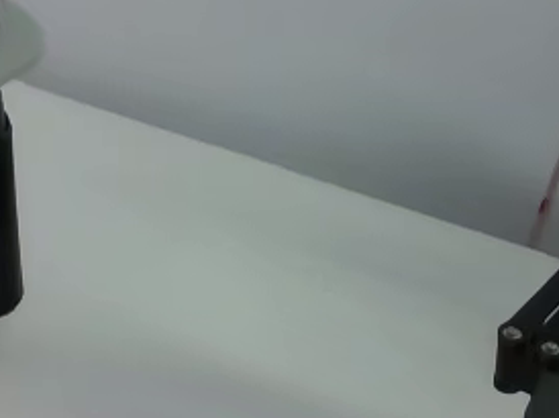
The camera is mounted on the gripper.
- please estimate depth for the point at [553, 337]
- 13.6 in
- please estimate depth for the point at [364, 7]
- 31.6 in
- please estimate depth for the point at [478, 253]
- 29.3 in
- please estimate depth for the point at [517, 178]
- 32.4 in
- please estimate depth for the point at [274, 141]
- 33.1 in
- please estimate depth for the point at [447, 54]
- 31.7 in
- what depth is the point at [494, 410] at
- 22.2 in
